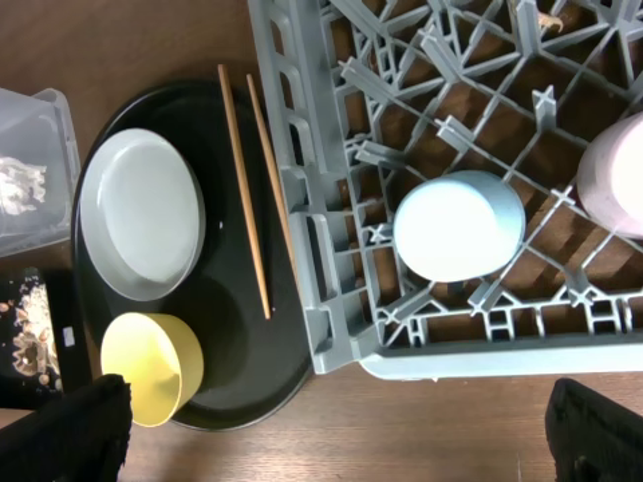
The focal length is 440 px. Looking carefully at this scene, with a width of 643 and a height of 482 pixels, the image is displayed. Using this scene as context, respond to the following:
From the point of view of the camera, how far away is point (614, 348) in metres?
0.27

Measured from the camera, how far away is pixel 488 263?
0.791 feet

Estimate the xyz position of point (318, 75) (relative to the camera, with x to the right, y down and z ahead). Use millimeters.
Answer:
(-2, -131, 345)

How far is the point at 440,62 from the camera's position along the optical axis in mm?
284

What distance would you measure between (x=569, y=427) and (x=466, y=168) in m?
0.26

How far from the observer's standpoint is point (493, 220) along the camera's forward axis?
22.7cm

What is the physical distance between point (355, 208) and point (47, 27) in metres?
0.50

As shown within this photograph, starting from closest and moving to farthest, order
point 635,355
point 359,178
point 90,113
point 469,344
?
point 635,355 < point 469,344 < point 359,178 < point 90,113

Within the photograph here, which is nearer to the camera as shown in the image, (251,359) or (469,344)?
(469,344)

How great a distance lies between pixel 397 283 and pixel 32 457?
312 millimetres

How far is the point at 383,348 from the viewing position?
35.7 cm

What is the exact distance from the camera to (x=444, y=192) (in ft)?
0.77

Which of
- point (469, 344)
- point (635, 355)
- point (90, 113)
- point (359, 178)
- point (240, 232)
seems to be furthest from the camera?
point (90, 113)

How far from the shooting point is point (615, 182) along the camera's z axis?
0.20 meters

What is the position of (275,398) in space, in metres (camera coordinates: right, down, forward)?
(-0.044, 0.153, 0.425)

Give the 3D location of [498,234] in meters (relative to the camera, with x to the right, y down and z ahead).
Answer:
(0.096, -0.003, 0.231)

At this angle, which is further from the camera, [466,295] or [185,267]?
[185,267]

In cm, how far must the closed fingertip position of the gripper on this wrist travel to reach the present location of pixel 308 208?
22.0

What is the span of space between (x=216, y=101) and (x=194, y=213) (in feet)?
0.38

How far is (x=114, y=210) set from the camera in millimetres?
522

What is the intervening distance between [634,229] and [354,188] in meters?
0.20

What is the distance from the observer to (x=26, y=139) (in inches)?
20.39

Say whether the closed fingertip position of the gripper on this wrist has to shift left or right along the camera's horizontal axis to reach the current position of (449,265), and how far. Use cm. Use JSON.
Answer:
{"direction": "right", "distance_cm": 6.9}

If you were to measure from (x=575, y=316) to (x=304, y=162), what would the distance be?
0.22 metres

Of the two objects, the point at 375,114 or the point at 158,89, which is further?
the point at 158,89

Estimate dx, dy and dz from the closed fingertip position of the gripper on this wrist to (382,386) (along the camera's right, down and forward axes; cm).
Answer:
(5.1, 9.4, 28.7)

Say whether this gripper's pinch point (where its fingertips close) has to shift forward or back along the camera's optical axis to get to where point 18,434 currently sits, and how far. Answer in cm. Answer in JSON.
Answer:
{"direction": "back", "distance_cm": 2.8}
